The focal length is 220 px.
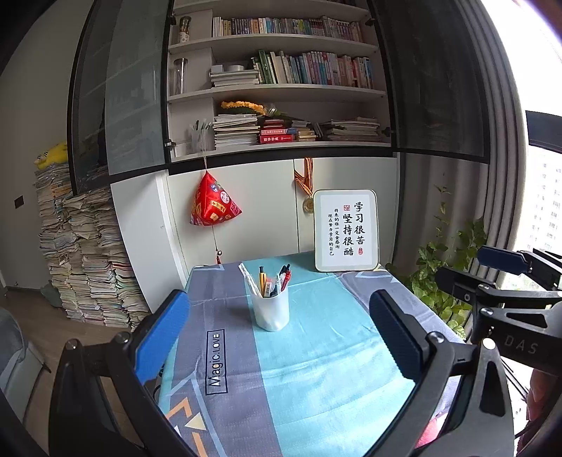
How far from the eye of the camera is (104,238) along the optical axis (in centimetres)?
79.6

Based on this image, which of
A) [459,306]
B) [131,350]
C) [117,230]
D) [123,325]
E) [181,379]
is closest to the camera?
[131,350]

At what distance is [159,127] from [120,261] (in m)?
0.690

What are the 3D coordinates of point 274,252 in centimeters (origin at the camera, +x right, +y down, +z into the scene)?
(-3.6, 10.3, 94.9)

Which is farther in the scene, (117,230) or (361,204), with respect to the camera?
(117,230)

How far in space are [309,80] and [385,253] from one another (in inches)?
38.52

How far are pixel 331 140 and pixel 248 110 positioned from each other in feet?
1.332

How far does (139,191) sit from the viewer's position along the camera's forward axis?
2.281 ft

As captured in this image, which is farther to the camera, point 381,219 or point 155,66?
point 381,219

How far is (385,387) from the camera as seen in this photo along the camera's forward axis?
251 mm

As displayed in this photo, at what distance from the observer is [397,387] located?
24.4 centimetres

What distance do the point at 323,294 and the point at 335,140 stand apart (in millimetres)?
737

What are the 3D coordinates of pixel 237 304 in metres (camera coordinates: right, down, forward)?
(-0.111, 0.183, 0.500)

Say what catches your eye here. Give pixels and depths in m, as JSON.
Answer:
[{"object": "worktop", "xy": [316, 369], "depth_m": 0.313}]

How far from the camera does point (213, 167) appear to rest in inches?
31.10

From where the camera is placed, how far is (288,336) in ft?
1.294

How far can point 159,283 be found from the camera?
84.0cm

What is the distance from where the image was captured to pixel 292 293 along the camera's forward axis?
529mm
